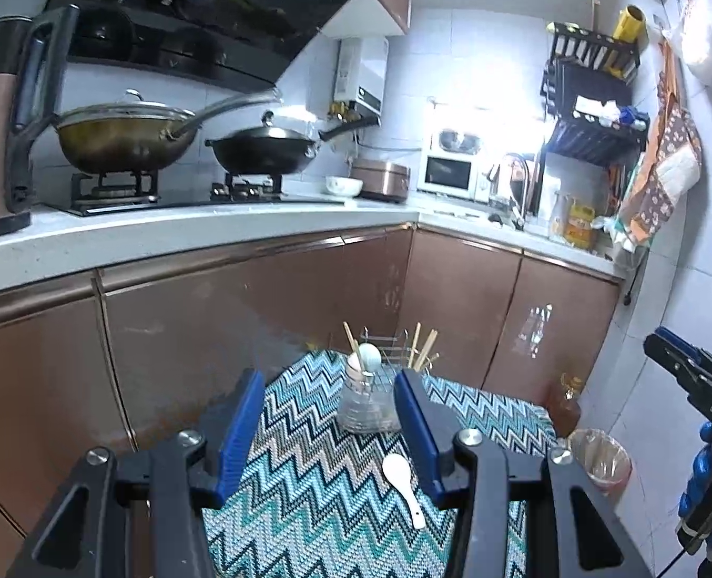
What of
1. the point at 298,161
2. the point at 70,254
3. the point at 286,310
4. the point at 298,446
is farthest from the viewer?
the point at 298,161

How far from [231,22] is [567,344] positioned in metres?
1.609

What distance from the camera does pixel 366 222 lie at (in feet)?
2.758

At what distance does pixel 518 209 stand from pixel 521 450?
1.262 m

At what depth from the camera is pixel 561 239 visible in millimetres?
1399

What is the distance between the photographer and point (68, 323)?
9.55 inches

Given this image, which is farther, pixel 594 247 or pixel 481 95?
pixel 481 95

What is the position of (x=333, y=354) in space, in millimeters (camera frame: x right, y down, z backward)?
(-52, 155, -757)

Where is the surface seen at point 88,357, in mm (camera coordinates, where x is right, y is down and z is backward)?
(-305, 80, -271)

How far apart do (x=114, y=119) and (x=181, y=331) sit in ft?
1.214

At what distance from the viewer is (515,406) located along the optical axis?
0.642m

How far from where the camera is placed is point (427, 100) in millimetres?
1634

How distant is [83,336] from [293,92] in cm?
133.2

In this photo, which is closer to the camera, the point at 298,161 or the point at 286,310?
the point at 286,310

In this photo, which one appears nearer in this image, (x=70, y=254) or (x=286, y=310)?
(x=70, y=254)

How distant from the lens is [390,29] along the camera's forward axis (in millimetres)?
1107

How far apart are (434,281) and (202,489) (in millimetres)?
1298

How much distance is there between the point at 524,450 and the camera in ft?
1.641

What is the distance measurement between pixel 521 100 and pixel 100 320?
6.511 feet

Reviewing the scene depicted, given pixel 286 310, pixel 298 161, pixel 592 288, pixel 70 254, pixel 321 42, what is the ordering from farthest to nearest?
pixel 321 42 → pixel 592 288 → pixel 298 161 → pixel 286 310 → pixel 70 254

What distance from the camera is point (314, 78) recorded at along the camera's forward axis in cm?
130.1

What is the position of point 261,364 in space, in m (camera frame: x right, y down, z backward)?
(-0.182, 0.148, -0.595)

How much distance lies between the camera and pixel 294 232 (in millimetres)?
575
